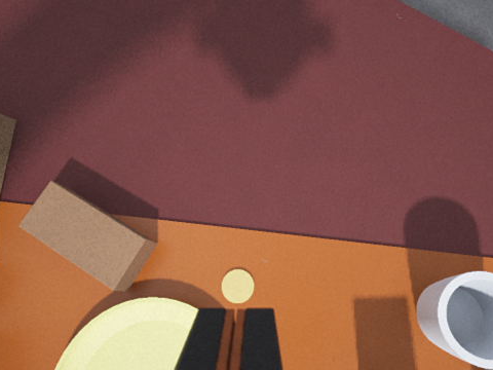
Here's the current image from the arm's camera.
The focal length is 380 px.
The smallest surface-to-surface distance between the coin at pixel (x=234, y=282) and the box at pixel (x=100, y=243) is 5.8 centimetres.
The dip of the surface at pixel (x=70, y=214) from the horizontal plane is 0°.
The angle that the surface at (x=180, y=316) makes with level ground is 30°.
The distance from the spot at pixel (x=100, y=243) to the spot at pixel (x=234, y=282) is 9.9 centimetres.
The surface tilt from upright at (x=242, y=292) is 90°.
